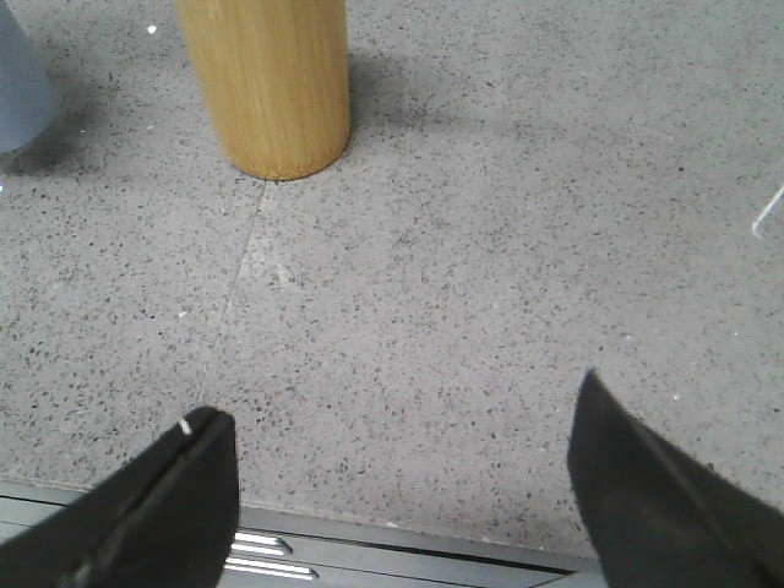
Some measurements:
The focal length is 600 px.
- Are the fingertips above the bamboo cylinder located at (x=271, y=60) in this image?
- No.
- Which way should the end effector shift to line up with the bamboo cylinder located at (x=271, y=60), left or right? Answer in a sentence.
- Aligning the TCP with the bamboo cylinder located at (x=271, y=60) requires a shift to the left.
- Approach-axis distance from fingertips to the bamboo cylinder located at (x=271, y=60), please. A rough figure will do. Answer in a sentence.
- Projected onto the approach axis, the distance from the fingertips to the bamboo cylinder located at (x=271, y=60) comes to 8 in.
